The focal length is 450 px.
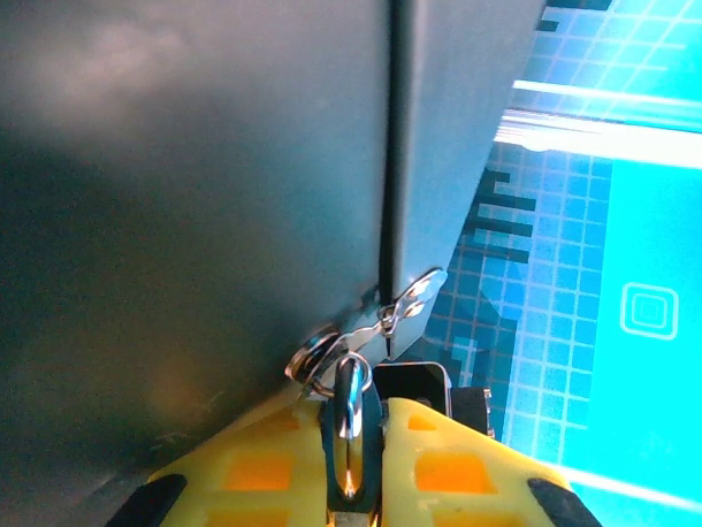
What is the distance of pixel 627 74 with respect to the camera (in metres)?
0.59

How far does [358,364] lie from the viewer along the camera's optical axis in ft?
0.26

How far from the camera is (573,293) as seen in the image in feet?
2.18

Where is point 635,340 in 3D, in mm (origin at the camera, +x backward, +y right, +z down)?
(-638, 408, 110)

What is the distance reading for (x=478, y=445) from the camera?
0.234 ft

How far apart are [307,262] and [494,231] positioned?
0.67m

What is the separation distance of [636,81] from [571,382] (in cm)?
42.1

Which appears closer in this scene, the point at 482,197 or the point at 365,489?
the point at 365,489

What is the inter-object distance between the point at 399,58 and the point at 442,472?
6.0 cm

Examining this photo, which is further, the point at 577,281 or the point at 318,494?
the point at 577,281

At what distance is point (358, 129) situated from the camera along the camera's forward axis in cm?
6.4

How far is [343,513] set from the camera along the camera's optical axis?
0.220ft

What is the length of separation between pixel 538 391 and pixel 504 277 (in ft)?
0.56

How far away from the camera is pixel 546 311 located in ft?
2.18

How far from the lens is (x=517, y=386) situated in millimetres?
642

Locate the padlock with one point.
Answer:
(349, 430)

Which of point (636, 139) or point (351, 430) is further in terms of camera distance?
point (636, 139)

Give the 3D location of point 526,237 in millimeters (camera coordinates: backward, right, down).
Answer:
(-695, 272, -40)
